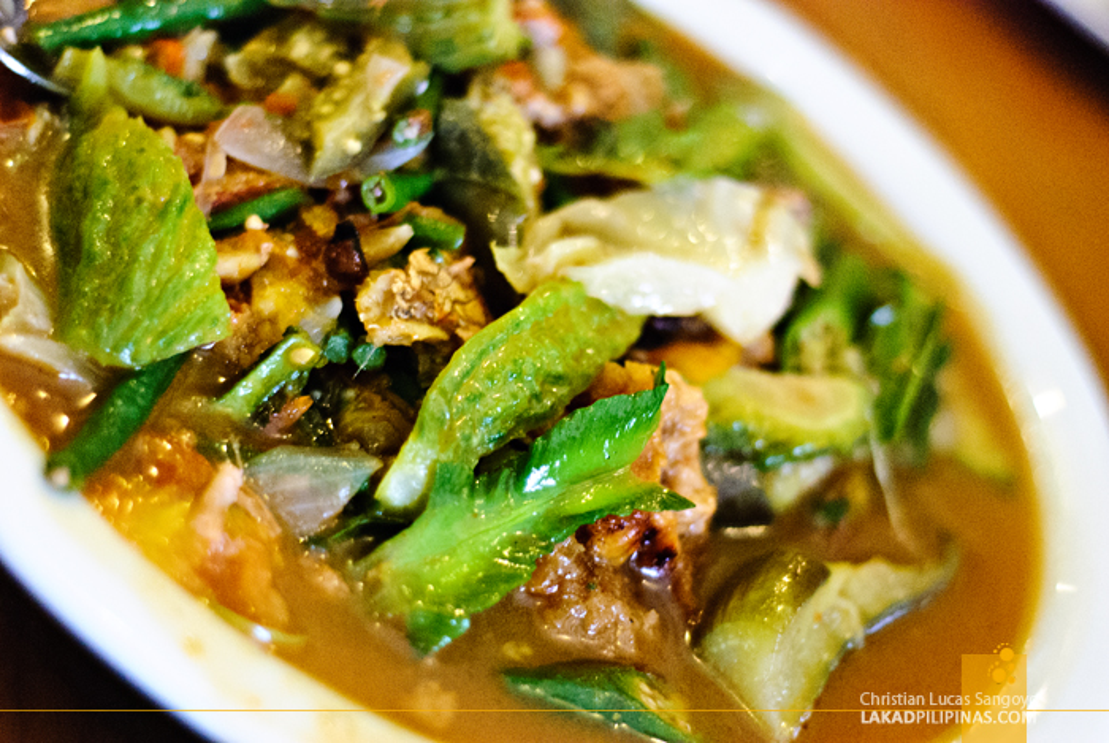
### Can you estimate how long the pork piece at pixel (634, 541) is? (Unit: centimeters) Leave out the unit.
5.0

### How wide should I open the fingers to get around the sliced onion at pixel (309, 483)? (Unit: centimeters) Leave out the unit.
1.3

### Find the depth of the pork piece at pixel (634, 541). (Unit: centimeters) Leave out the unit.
16.0

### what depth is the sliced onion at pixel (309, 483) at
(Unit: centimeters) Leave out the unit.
14.2

